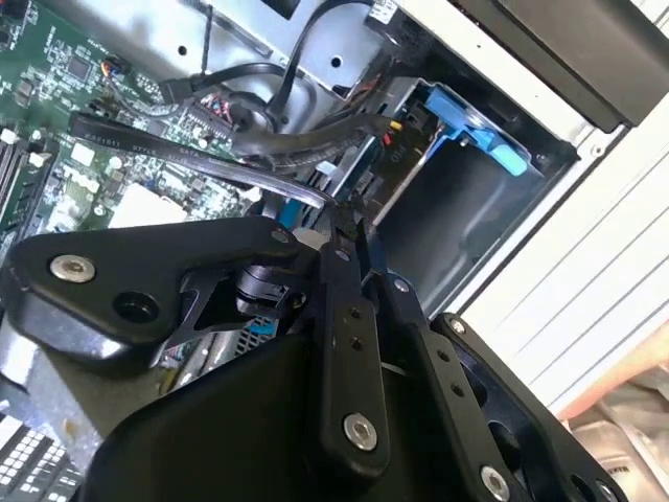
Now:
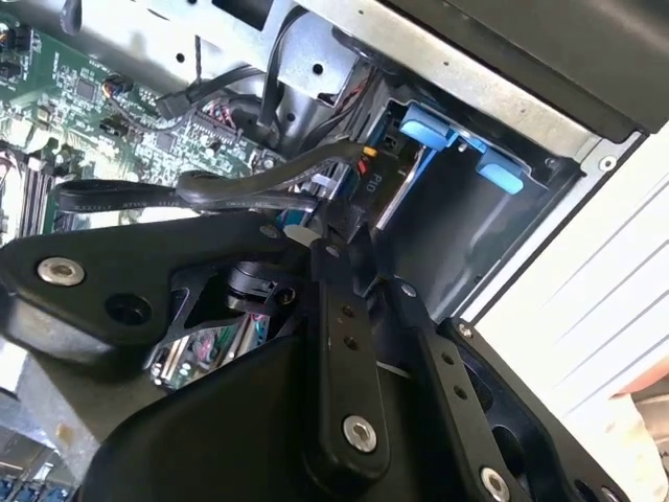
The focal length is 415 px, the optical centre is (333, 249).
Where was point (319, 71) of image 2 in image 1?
[337, 65]
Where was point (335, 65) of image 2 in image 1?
[352, 60]
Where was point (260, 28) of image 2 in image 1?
[288, 17]
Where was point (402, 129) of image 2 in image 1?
[429, 105]
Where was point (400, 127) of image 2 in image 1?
[427, 104]
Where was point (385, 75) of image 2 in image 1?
[402, 68]
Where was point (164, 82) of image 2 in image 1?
[163, 71]
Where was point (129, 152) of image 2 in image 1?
hidden
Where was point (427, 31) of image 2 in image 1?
[466, 16]
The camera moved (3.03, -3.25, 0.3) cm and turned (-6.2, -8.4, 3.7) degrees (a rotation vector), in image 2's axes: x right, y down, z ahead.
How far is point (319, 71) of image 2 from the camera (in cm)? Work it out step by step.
In image 1: (337, 65)
Lens distortion: small
Without the rotation = (337, 65) rotated by (6.2, 8.4, -3.7) degrees = (386, 4)
Shift in x = 386 - 319 = 67 px
Pixels from centre = 386 - 333 = 53 px
Depth = (focal length * move right - pixels from centre * move ahead) / shift = (415 * 3.03 - 53 * 0.3) / 67 = (1257.45 - 15.9) / 67 = 1241.55 / 67 = 18.5 cm
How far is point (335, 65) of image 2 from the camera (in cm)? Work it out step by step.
In image 1: (352, 60)
Lens distortion: small
Without the rotation = (352, 60) rotated by (6.2, 8.4, -3.7) degrees = (402, -4)
Shift in y = -4 - 65 = -69 px
Pixels from centre = -4 - 249 = -253 px
Depth = (focal length * move down - pixels from centre * move ahead) / shift = (415 * (-3.25) - (-253) * 0.3) / (-69) = (-1348.75 - (-75.9)) / (-69) = -1272.85 / (-69) = 18.4 cm
